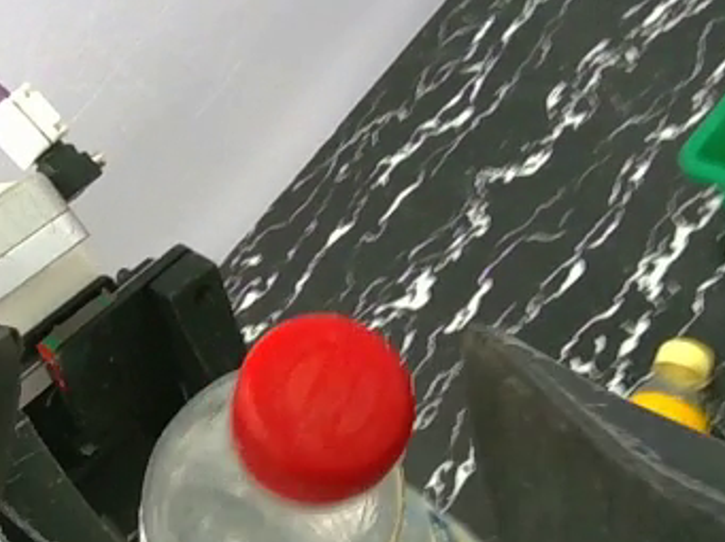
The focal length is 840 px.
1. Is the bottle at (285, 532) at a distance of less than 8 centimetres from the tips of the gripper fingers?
yes
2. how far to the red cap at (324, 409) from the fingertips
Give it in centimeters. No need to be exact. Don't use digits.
two centimetres
